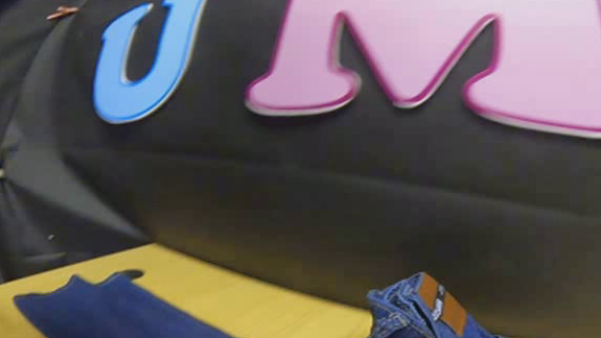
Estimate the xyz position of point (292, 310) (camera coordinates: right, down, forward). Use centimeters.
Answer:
(-2.0, 21.6, 39.7)

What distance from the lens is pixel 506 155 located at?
0.240m

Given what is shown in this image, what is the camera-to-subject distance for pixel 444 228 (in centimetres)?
29.1

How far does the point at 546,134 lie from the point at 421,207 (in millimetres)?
151

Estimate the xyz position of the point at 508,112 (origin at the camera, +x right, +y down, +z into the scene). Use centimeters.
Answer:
(17.4, -6.9, 23.2)

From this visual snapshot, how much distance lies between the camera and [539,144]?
220 millimetres

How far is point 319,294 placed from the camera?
1.378 feet

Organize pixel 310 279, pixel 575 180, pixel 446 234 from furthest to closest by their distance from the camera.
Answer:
pixel 310 279 → pixel 446 234 → pixel 575 180

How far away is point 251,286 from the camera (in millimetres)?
473

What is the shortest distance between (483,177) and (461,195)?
0.099ft

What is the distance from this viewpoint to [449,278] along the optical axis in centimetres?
30.3

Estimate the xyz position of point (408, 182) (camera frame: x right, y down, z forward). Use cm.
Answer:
(10.5, 1.3, 29.9)

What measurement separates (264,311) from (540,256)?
36.1 cm

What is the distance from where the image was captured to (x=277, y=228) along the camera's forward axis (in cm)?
41.2

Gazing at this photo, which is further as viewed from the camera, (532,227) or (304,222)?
(304,222)

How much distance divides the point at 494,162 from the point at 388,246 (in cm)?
16.0

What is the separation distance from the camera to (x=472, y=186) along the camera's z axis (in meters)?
0.264

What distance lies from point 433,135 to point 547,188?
12.2cm

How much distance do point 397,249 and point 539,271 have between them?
16.4cm

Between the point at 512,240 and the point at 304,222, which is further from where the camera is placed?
the point at 304,222

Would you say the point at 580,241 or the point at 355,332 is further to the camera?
the point at 355,332

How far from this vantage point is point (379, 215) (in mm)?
327

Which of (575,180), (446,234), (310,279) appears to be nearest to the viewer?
(575,180)
